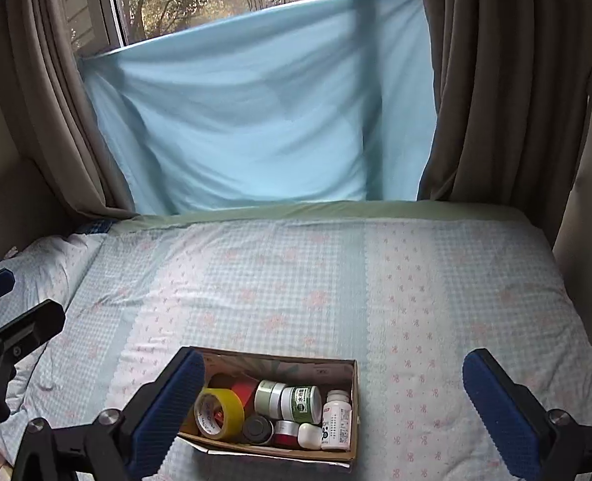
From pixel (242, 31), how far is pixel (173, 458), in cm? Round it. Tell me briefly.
Straight line: 114 centimetres.
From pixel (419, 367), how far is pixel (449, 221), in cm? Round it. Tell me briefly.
Straight line: 43 centimetres.
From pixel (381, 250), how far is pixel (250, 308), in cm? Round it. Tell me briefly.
Straight line: 35 centimetres.
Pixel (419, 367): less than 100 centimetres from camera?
yes
